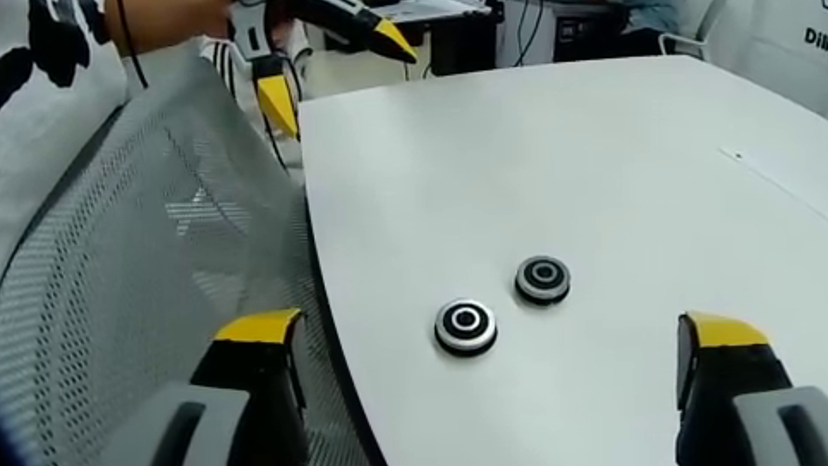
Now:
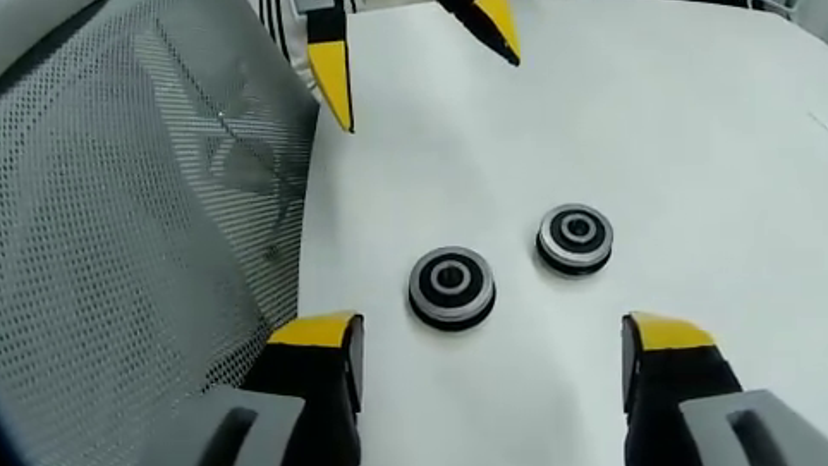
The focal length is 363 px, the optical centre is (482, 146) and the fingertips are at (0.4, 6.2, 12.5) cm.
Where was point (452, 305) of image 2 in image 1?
[469, 337]
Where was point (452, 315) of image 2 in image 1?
[470, 344]
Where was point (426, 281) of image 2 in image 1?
[449, 322]
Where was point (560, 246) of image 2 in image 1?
[534, 286]
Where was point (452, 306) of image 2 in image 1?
[469, 338]
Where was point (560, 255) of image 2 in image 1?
[535, 292]
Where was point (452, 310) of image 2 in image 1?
[470, 341]
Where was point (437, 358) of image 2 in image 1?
[464, 376]
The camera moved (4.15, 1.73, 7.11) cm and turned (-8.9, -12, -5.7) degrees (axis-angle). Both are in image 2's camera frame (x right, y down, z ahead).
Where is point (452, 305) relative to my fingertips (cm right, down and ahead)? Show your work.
In image 1: (469, 337)
Lens distortion: large, but it has little effect on this depth
Corrected for the turn = (469, 337) rotated by (8.9, 12, 5.7) degrees = (529, 273)
Disparity in x = 529 − 452 = 77 px
Pixels from centre = 529 − 482 = 47 px
Depth = (focal length × move right − pixels from centre × move ahead) / disparity = (363 × 4.15 − 47 × 7.11) / 77 = (1506.45 − 334.17) / 77 = 1172.28 / 77 = 15.2 cm
Right of the camera ≈ -1.4 cm
Down from the camera ≈ 7.2 cm
Offset = (right, down, depth) − fingertips = (-1.4, 7.2, 15.2) − (0.4, 6.2, 12.5) = (-1.8, 1.0, 2.7) cm
Between the fingers? no
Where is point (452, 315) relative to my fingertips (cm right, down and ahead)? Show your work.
In image 1: (470, 344)
Lens distortion: large, but it has little effect on this depth
Corrected for the turn = (470, 344) rotated by (8.9, 12, 5.7) degrees = (529, 279)
Disparity in x = 529 − 452 = 77 px
Pixels from centre = 529 − 482 = 47 px
Depth = (focal length × move right − pixels from centre × move ahead) / disparity = (363 × 4.15 − 47 × 7.11) / 77 = (1506.45 − 334.17) / 77 = 1172.28 / 77 = 15.2 cm
Right of the camera ≈ -1.4 cm
Down from the camera ≈ 7.6 cm
Offset = (right, down, depth) − fingertips = (-1.4, 7.6, 15.2) − (0.4, 6.2, 12.5) = (-1.8, 1.4, 2.7) cm
Between the fingers? no
